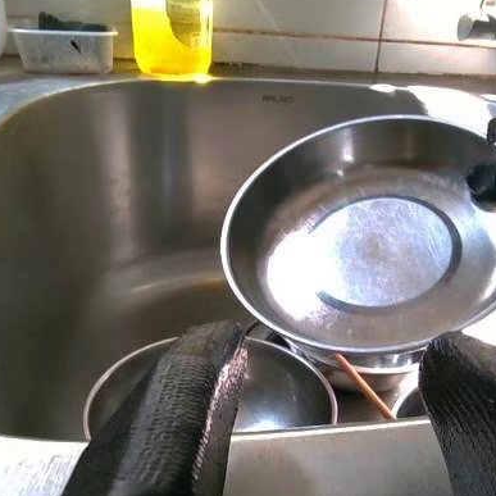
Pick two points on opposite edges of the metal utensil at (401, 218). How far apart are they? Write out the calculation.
True size ≈ 15.8 cm
Edge pixels: (262, 321), (495, 151)
Apparent size = √((495 - 262)² + (321 - 151)²) = 288 px
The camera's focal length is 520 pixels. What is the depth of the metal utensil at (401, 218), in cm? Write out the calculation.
Distance = focal length × true size / apparent size = 520 × 15.8 / 288 = 28.5 cm
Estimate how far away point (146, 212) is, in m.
0.486
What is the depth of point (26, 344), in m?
0.319
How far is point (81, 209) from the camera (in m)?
0.418
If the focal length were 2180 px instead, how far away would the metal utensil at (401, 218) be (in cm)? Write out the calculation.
Distance = focal length × true size / apparent size = 2180 × 15.8 / 288 = 119.6 cm
